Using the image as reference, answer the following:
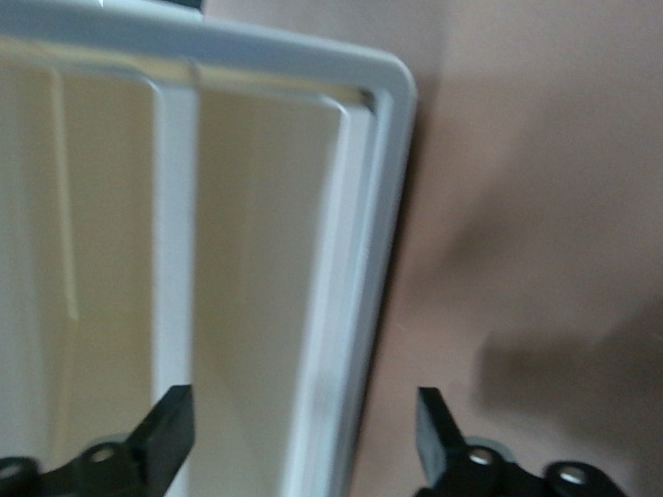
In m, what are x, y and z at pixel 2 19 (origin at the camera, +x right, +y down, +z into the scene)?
(-0.081, -0.057, 0.109)

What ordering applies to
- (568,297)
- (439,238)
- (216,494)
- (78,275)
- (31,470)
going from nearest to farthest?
(31,470), (568,297), (439,238), (216,494), (78,275)

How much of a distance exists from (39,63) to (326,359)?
15.4cm

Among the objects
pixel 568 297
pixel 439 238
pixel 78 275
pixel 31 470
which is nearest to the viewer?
pixel 31 470

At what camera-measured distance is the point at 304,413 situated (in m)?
0.218

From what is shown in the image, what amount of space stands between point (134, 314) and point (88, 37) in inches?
15.87

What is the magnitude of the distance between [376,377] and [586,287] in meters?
0.114

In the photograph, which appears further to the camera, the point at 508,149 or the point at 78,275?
the point at 78,275

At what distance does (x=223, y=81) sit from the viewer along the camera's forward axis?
0.146 metres

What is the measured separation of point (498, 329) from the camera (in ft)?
0.478

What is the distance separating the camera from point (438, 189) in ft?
0.564

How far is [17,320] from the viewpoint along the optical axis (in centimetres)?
18.2

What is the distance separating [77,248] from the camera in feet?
1.461

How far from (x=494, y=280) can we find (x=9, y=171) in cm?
20.6

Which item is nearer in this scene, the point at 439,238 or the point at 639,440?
the point at 639,440

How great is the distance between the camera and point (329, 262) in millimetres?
193

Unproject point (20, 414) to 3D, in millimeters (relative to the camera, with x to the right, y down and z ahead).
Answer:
(-133, 71, 188)

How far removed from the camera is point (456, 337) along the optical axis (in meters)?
0.163

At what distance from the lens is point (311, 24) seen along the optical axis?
272mm

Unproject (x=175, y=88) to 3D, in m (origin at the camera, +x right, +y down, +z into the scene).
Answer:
(-0.049, -0.051, 0.140)

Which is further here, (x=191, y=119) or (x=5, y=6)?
(x=191, y=119)

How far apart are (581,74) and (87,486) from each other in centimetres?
15.9

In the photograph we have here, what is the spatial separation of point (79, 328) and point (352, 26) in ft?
1.285
